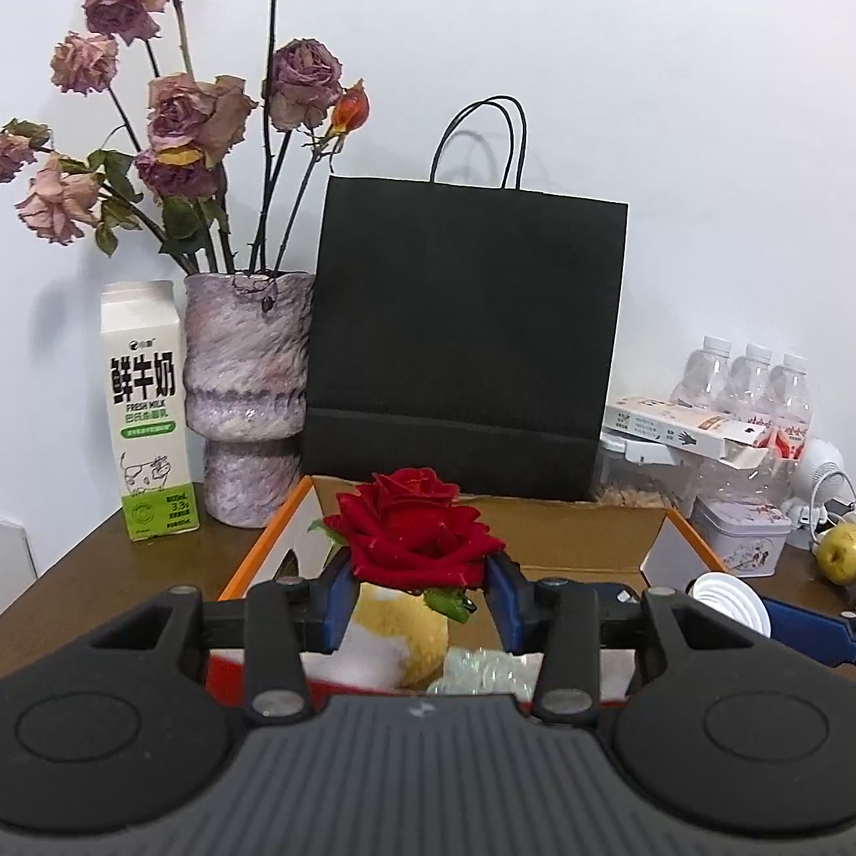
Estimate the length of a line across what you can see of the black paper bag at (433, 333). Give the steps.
Real size ≈ 25.0 cm
Edges: (312, 320), (611, 354)
Size in pixels = √((611 - 312)² + (354 - 320)²) = 301 px
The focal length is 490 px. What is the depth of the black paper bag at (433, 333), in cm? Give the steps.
Depth = focal length × real size / size in pixels = 490 × 25.0 / 301 = 40.7 cm
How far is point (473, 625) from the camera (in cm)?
35.3
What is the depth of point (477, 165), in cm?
44.9
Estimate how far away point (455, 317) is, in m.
0.390
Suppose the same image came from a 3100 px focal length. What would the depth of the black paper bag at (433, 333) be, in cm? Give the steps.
Depth = focal length × real size / size in pixels = 3100 × 25.0 / 301 = 257.5 cm
